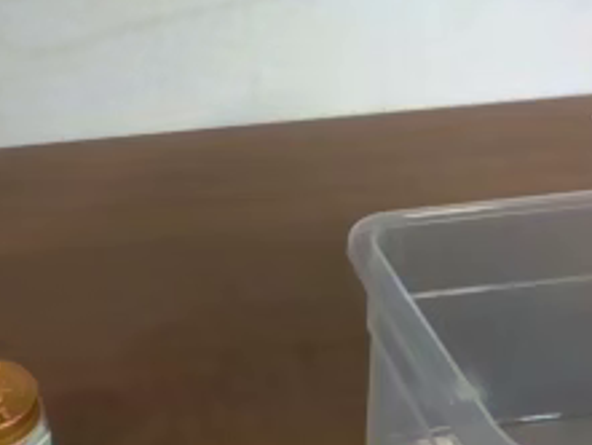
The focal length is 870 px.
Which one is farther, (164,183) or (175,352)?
(164,183)

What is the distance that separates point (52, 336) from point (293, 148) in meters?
0.250

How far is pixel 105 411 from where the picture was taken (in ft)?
1.193

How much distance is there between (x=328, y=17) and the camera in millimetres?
615

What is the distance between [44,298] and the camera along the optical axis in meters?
0.434

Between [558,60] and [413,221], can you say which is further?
[558,60]

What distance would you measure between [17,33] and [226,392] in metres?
0.311

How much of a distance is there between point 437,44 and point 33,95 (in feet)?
0.936

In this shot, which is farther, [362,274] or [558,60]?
[558,60]

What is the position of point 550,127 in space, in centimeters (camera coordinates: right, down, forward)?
(16.7, -6.4, 64.1)

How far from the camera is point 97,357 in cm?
39.5

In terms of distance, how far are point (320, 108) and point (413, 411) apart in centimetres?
40.1

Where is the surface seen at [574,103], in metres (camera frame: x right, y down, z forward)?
(0.193, -0.085, 0.680)

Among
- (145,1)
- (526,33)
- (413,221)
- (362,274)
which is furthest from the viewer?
(526,33)

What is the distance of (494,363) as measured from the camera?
35.6 centimetres

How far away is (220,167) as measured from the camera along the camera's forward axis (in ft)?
1.889

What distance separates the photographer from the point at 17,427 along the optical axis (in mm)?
285

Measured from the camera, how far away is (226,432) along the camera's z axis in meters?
0.358

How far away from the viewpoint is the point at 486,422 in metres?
0.226

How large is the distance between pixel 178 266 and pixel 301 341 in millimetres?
90

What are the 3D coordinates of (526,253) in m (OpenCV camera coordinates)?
(0.079, 0.011, 0.334)

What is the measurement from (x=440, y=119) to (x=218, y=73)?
0.160m

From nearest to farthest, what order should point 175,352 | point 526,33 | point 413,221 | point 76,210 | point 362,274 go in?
point 362,274 → point 413,221 → point 175,352 → point 76,210 → point 526,33
